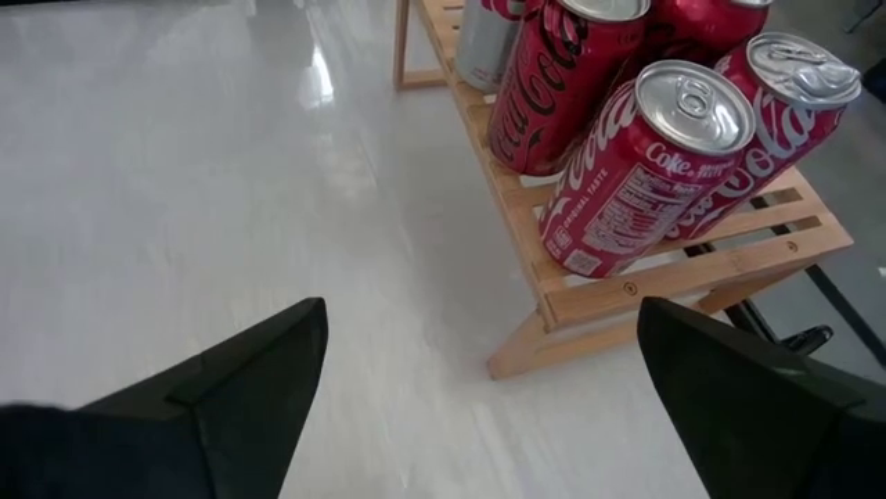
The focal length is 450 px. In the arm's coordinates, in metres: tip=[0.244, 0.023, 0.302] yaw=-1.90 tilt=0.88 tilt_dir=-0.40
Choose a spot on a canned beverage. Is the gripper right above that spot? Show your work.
Canned beverage: at (654, 160)
Spot straight below the gripper: (421, 455)
Error right in the picture: about 0.082 m
Error up in the picture: about 0.090 m
Picture right, in the arm's axes = (cos(yaw), sin(yaw)) = (cos(-1.90), sin(-1.90)) = (-0.323, -0.946)
Picture up, in the arm's axes = (-sin(yaw), cos(yaw)) = (0.946, -0.323)
Move = error right * picture right + error up * picture up = 0.082 * (-0.323, -0.946) + 0.090 * (0.946, -0.323) = (0.059, -0.107) m
New position = tip + move = (0.244, 0.023) + (0.059, -0.107) = (0.303, -0.084) m
Distance to move = sqrt(0.059^2 + (-0.107)^2) = 0.122 m
Lined up (within 0.02 m)? 0.122 >= 0.02, so no
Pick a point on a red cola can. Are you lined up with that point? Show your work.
Red cola can: at (697, 28)
Spot straight below the gripper: (421, 455)
Error right in the picture: about 0.135 m
Error up in the picture: about 0.194 m
Picture right, in the arm's axes = (cos(yaw), sin(yaw)) = (cos(-1.90), sin(-1.90)) = (-0.323, -0.946)
Picture up, in the arm's axes = (-sin(yaw), cos(yaw)) = (0.946, -0.323)
Move = error right * picture right + error up * picture up = 0.135 * (-0.323, -0.946) + 0.194 * (0.946, -0.323) = (0.140, -0.190) m
New position = tip + move = (0.244, 0.023) + (0.140, -0.190) = (0.384, -0.167) m
Distance to move = sqrt(0.140^2 + (-0.190)^2) = 0.236 m
Lined up (within 0.02 m)? 0.236 >= 0.02, so no
